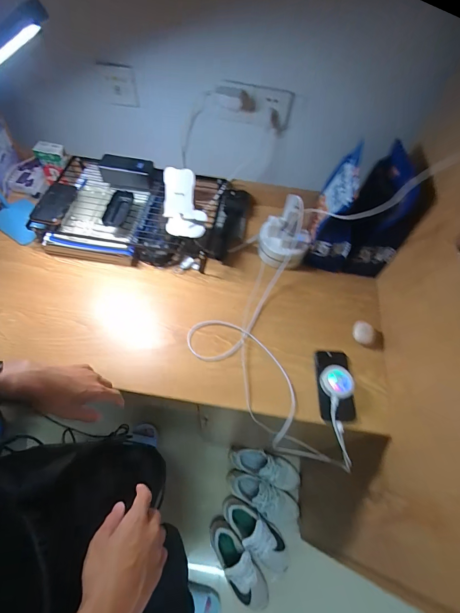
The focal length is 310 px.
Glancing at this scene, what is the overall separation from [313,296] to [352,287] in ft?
0.338

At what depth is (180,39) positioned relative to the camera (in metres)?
0.518

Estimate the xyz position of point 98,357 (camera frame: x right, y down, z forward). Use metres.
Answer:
(-0.272, 0.106, 0.646)

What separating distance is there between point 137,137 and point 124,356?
655mm

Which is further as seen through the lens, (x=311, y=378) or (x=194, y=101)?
(x=194, y=101)

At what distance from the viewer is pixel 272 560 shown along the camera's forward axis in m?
1.023

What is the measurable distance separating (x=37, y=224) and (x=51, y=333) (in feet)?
0.834

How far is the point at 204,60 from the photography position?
57.5 centimetres

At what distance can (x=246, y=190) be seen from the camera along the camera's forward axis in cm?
82.9

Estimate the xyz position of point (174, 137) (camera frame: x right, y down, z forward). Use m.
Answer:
(-0.160, -0.484, 0.892)

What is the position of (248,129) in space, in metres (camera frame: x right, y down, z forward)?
(0.046, -0.442, 0.777)

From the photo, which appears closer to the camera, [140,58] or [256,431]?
[140,58]

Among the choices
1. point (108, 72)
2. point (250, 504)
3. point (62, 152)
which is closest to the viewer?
point (108, 72)

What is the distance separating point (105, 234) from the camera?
0.708 m

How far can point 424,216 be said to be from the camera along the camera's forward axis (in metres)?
0.619

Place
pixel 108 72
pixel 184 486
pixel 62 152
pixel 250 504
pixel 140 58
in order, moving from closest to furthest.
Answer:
pixel 140 58, pixel 108 72, pixel 62 152, pixel 250 504, pixel 184 486

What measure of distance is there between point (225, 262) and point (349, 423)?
0.451m

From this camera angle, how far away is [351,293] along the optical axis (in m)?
0.742

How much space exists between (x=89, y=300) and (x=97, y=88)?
1.697 ft

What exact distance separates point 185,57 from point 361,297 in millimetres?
610

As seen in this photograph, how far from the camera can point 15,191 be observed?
836mm

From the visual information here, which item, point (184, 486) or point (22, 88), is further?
point (184, 486)

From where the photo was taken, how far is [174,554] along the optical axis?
0.615 meters
